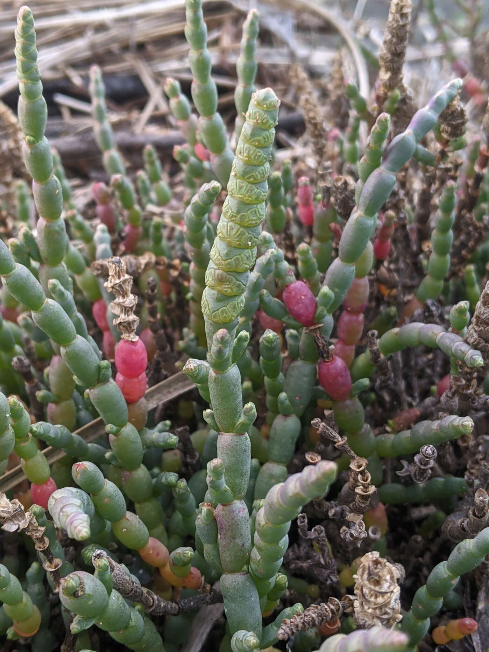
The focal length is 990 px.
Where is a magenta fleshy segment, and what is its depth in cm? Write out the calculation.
Position in the image: (305, 201)
Opposite edges: (302, 177), (308, 225)
Apparent span = √((308 − 302)² + (225 − 177)²) = 48 px
True span ≈ 1.1 cm
Distance = focal length × true span / apparent span = 990 × 1.1 / 48 = 22.7 cm
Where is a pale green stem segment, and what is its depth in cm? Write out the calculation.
Position in the image: (225, 359)
Opposite edges: (229, 628), (257, 94)
Apparent span = √((257 − 229)² + (628 − 94)²) = 535 px
True span ≈ 8.4 cm
Distance = focal length × true span / apparent span = 990 × 8.4 / 535 = 15.5 cm
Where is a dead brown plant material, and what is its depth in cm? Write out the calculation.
Position in the image: (309, 110)
Opposite edges: (296, 63), (320, 164)
Apparent span = √((320 − 296)² + (164 − 63)²) = 104 px
True span ≈ 2.6 cm
Distance = focal length × true span / apparent span = 990 × 2.6 / 104 = 24.8 cm
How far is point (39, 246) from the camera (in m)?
0.192
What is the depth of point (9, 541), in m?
0.192
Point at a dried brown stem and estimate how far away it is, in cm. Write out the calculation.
Position in the image: (152, 597)
Opposite edges: (92, 559), (221, 601)
Apparent span = √((221 − 92)² + (601 − 559)²) = 136 px
True span ≈ 2.3 cm
Distance = focal length × true span / apparent span = 990 × 2.3 / 136 = 16.7 cm
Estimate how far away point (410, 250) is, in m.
0.226
